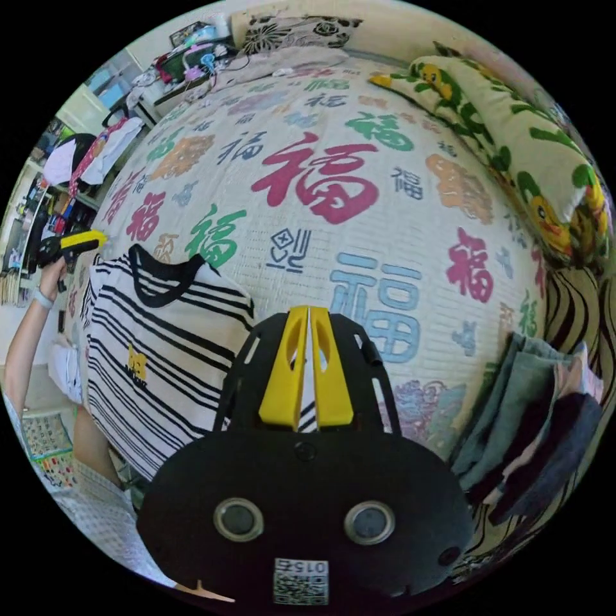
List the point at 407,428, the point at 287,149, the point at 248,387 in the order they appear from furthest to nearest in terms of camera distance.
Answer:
the point at 287,149 > the point at 407,428 > the point at 248,387

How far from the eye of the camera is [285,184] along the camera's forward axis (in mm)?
233

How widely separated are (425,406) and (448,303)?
149mm

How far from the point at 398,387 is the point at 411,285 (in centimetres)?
13.5

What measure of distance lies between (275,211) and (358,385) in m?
0.246

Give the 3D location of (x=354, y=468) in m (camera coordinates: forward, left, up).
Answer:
(0.039, -0.013, -0.045)

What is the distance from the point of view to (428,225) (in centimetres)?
21.9

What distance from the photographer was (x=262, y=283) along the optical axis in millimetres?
223

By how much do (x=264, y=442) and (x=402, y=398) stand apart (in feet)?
0.722

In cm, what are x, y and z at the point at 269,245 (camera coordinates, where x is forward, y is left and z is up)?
(22.6, 5.3, 8.9)

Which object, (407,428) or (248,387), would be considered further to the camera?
(407,428)

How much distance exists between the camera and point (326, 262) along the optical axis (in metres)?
0.220

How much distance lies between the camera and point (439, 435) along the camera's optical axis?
0.643ft

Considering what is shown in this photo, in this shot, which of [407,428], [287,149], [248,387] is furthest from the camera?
[287,149]

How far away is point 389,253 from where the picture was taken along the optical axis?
21.8cm

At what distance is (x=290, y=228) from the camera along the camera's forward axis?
226 millimetres

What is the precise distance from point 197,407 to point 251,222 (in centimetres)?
27.9

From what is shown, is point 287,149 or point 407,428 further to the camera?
point 287,149

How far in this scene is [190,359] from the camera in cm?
21.8

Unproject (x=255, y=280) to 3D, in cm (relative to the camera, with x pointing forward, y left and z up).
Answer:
(22.4, 6.9, 4.2)

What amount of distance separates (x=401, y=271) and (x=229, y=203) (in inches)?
10.70

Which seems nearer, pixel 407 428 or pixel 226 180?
pixel 407 428

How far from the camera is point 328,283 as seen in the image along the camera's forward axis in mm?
218
